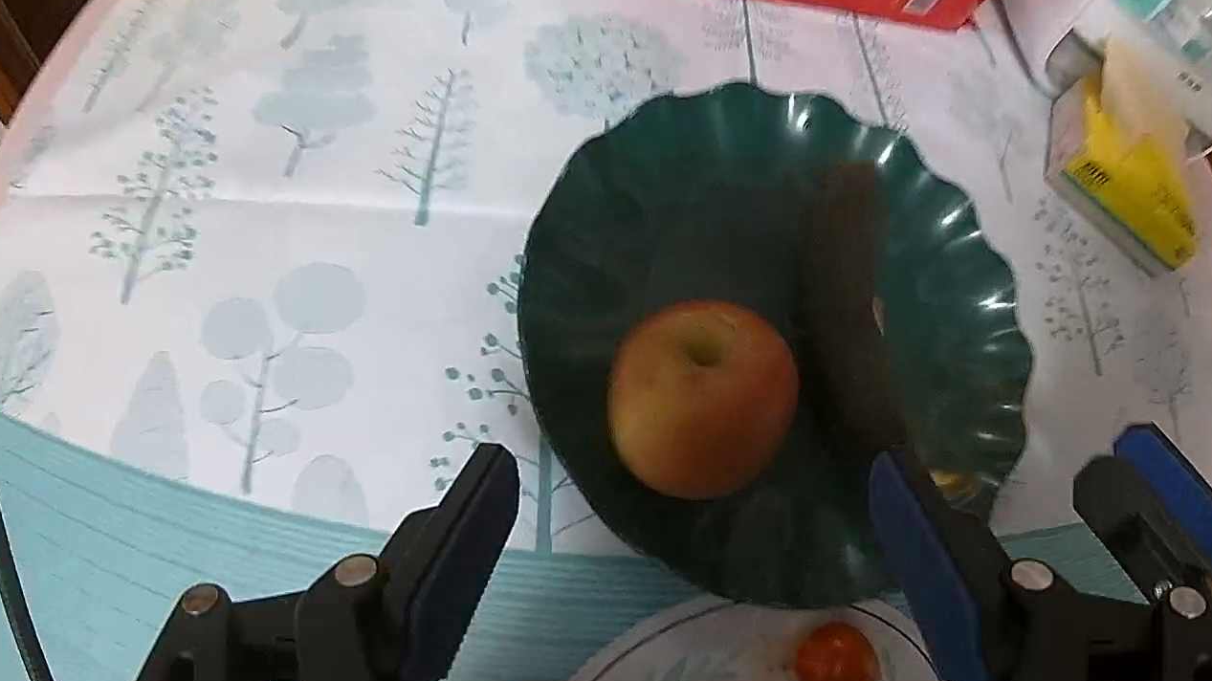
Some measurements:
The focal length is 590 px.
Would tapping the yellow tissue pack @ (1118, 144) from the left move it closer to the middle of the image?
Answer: no
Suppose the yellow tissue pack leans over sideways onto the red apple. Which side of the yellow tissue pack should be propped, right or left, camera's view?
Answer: left
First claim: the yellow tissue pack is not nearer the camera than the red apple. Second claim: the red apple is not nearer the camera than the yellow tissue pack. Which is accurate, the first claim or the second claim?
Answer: the first claim
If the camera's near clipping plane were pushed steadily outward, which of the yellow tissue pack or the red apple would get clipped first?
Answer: the red apple
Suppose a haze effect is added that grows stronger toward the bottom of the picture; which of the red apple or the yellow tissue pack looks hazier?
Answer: the red apple
